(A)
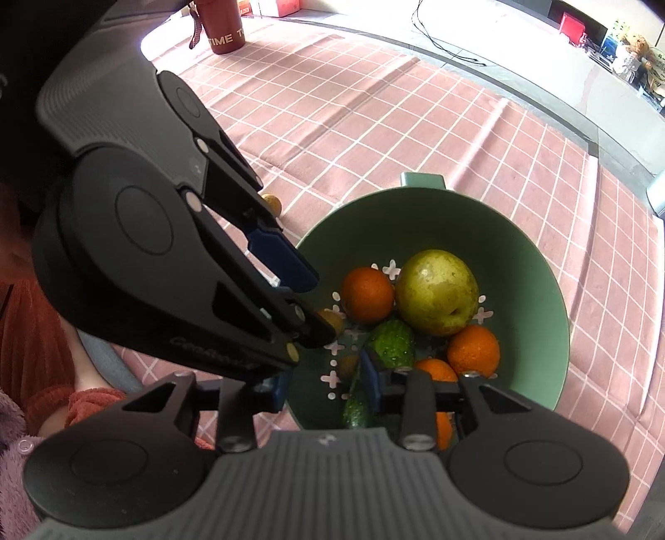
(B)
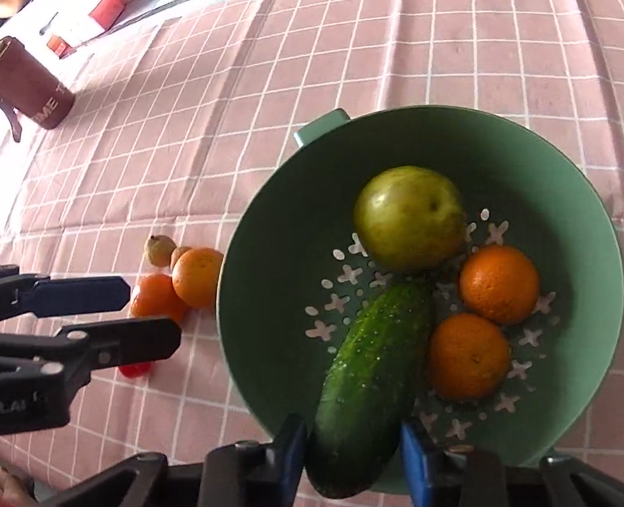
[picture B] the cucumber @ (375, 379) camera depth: 5.5 inches
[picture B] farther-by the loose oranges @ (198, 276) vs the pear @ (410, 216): 3.0 inches
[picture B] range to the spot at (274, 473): 3.6 inches
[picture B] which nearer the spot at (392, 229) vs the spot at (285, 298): The spot at (392, 229)
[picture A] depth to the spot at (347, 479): 1.8 inches
